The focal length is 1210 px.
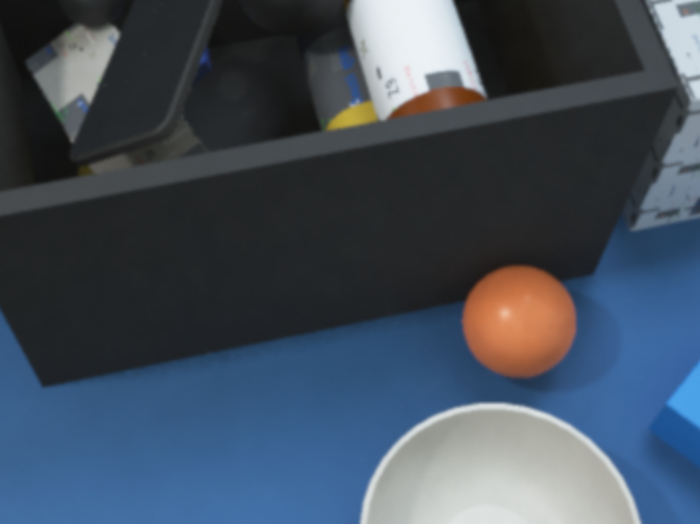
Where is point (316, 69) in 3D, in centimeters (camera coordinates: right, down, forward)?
(-2.1, -12.0, 75.7)

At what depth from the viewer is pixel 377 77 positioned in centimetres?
69.1

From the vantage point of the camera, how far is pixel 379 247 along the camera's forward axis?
725mm

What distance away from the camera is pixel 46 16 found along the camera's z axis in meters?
0.842

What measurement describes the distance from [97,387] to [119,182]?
0.226 metres

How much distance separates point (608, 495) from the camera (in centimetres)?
72.7

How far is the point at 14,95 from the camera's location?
84.0 centimetres

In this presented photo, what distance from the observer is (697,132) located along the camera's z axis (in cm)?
74.9

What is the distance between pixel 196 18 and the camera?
2.215 feet

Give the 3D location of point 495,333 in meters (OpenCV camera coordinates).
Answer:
(0.090, 0.044, 0.751)

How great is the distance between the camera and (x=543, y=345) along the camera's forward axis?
749 millimetres

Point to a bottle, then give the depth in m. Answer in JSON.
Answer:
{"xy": [405, 22], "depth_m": 0.689}
